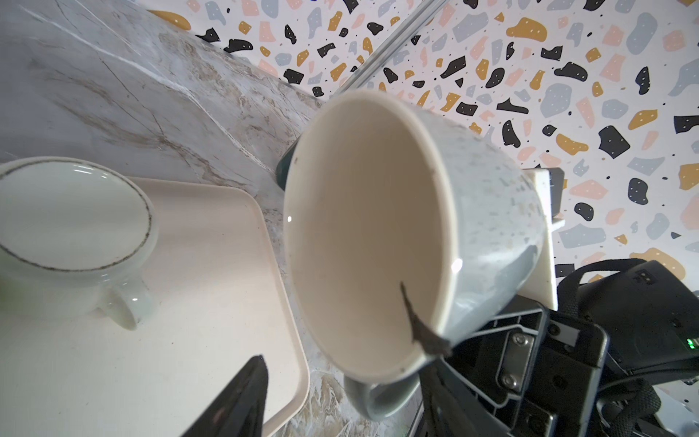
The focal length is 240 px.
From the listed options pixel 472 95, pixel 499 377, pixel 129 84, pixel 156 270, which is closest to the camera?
pixel 499 377

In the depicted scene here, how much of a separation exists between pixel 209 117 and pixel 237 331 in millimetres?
286

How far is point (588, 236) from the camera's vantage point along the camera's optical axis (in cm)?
51.1

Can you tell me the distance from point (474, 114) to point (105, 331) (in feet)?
2.335

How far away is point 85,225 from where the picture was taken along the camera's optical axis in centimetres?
14.9

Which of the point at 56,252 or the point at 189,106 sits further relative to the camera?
the point at 189,106

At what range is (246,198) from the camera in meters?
0.341

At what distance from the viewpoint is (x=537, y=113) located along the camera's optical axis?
1.728 feet

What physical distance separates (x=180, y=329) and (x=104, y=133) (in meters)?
0.203

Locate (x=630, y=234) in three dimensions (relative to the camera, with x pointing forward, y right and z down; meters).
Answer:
(0.480, 0.560, 0.012)

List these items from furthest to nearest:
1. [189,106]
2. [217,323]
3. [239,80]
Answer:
1. [239,80]
2. [189,106]
3. [217,323]

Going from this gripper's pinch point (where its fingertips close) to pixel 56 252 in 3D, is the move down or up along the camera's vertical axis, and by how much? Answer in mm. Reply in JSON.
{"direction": "up", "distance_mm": 38}

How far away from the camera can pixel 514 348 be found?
0.435ft

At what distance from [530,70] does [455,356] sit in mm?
631

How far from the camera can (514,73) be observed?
0.537 meters

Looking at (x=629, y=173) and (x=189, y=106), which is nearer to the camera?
(x=189, y=106)

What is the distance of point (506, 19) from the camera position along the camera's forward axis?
1.745 feet

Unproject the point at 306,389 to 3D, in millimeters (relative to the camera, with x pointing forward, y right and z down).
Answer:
(298, -47, 184)

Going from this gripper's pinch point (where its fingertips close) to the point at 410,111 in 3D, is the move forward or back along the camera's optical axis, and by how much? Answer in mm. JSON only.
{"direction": "back", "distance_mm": 40}

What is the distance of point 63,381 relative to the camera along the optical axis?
16.9 centimetres

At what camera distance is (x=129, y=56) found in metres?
0.304

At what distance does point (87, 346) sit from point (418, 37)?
786 millimetres

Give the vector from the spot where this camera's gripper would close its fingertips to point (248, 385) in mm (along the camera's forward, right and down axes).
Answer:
(-16, -31, -3)

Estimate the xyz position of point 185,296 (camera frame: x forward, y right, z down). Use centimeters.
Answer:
(24.6, -16.1, 6.5)

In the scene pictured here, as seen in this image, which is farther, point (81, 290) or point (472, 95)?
point (472, 95)

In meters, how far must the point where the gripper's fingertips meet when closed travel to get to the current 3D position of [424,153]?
0.080

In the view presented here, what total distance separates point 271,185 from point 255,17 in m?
0.304
